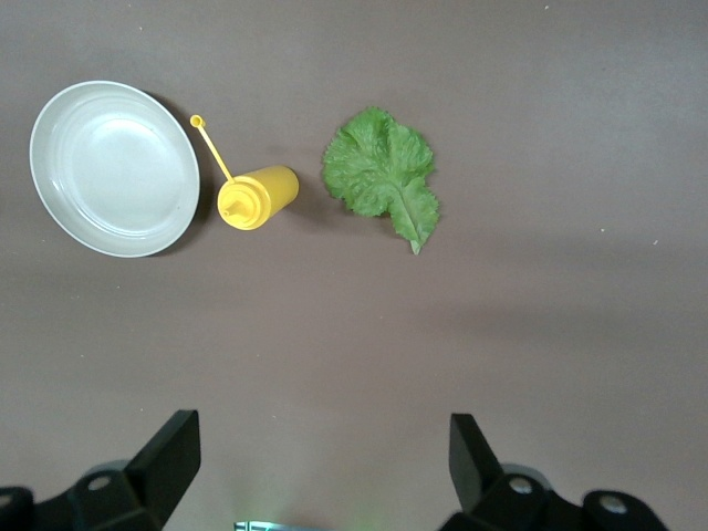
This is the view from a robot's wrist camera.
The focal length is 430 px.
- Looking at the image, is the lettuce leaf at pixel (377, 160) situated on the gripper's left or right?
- Right
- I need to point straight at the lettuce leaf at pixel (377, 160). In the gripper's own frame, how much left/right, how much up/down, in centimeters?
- Right by 3.7 cm; up by 14.1 cm
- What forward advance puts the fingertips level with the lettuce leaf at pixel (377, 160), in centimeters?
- 33.3 cm
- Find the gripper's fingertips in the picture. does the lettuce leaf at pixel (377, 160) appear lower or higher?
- Higher
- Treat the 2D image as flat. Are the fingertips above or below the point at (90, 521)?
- Above
